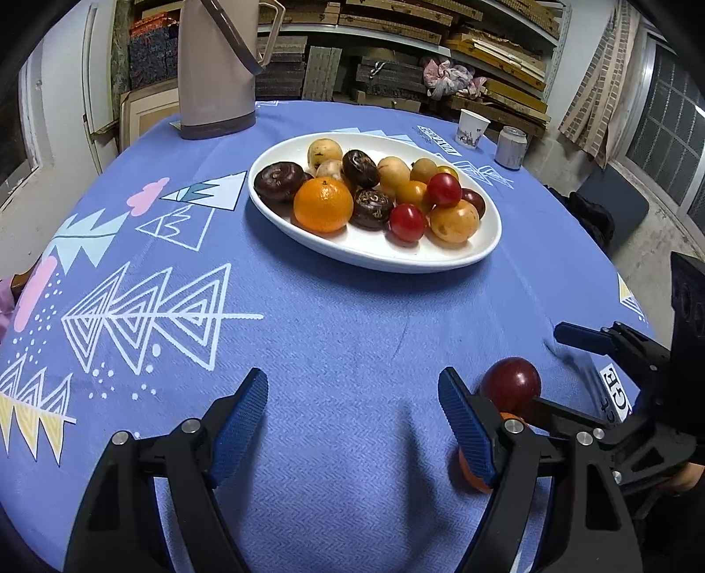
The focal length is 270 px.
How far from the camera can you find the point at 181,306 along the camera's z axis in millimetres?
164

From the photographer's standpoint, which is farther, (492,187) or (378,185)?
(492,187)

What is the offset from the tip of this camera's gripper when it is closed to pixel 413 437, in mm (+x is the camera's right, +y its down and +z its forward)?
(34, 43, 6)

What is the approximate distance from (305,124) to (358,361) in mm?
464

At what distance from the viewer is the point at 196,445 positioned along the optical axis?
0.208 feet

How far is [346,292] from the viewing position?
19.5 centimetres

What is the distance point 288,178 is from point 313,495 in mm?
215

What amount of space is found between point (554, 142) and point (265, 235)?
1.905 m

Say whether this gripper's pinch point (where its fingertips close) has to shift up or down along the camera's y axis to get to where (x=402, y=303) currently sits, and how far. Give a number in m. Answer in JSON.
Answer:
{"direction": "up", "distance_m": 0.032}

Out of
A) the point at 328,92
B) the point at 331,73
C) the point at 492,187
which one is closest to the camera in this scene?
the point at 492,187

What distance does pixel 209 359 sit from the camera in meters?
0.146

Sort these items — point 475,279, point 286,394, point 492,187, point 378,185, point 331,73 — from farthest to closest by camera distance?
point 331,73 → point 492,187 → point 378,185 → point 475,279 → point 286,394

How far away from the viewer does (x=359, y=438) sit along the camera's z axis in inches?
5.22

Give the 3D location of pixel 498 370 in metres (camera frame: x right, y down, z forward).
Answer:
(0.086, 0.042, 0.142)

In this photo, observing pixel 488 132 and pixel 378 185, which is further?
pixel 488 132

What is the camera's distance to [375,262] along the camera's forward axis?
0.172 m

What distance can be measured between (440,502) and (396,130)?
599 millimetres

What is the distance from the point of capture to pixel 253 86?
36.4 centimetres

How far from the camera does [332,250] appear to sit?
0.569 ft

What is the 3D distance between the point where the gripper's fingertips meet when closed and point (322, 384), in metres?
0.029

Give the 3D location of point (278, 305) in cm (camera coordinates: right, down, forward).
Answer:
(-5.1, 0.3, 17.8)

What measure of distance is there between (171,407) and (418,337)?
0.538ft

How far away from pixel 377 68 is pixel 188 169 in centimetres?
127.9

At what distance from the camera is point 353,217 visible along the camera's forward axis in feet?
0.747

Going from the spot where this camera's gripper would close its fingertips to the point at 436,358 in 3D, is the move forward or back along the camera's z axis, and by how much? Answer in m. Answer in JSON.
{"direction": "forward", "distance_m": 0.041}

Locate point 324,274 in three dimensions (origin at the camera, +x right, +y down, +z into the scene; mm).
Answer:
(-22, -19, 202)

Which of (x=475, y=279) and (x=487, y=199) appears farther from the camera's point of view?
(x=487, y=199)
